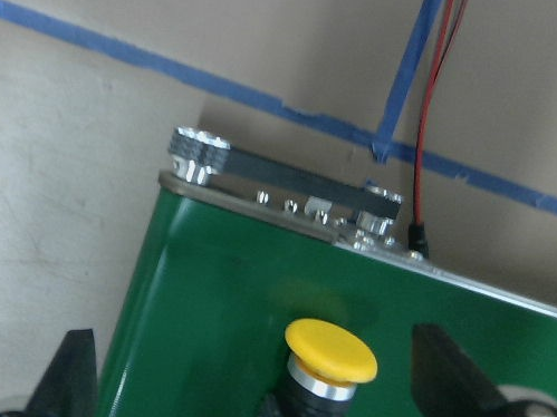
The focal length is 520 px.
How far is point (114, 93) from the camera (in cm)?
28.5
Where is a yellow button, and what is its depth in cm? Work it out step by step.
Position in the image: (328, 350)
Endpoints: (287, 329), (374, 376)
Size in the image = sqrt((374 - 287)^2 + (376 - 329)^2) = 99 px
Real size ≈ 4.1 cm
Distance = focal length * real size / size in the image = 520 * 4.1 / 99 = 21.5 cm
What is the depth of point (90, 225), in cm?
29.2
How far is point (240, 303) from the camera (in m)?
0.230
